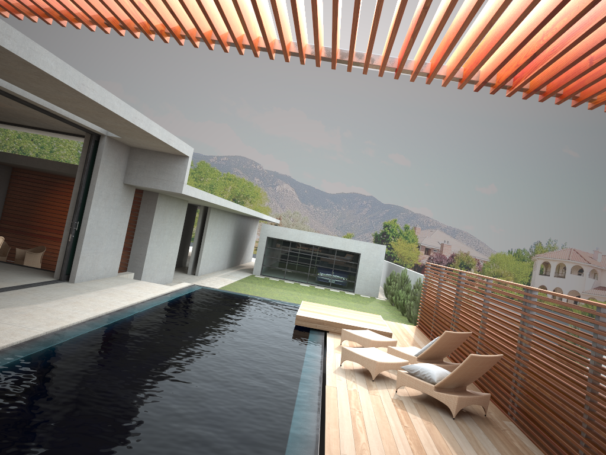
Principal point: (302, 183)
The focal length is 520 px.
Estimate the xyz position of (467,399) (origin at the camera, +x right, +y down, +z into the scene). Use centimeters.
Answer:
(204, 268, 650)

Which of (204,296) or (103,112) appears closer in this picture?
(103,112)

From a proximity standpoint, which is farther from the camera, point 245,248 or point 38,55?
point 245,248

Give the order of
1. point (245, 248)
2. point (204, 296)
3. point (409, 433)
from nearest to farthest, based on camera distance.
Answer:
point (409, 433) < point (204, 296) < point (245, 248)

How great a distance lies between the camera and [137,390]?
5.45 metres

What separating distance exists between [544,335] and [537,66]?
4.28m

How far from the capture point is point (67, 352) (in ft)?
20.7

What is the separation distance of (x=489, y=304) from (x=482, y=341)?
0.61m

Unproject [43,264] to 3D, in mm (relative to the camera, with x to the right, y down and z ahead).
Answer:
(-7870, 2453, 15861)

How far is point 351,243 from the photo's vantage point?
28041 mm

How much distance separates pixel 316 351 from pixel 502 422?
3201 millimetres

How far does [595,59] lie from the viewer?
2.86 metres

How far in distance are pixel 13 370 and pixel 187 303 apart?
6.04 m

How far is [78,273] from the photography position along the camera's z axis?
11338mm

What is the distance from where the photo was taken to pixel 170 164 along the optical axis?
1286 cm

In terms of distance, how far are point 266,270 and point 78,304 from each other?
761 inches

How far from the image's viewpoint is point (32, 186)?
17492 mm

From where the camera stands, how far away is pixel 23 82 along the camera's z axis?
724 centimetres

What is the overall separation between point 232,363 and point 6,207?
1224cm

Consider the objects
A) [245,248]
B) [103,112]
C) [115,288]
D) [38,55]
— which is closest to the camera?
[38,55]

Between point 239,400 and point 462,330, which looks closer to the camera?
point 239,400

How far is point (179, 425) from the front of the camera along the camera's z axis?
188 inches

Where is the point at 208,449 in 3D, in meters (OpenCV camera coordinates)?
(-0.79, 2.22, 4.38)
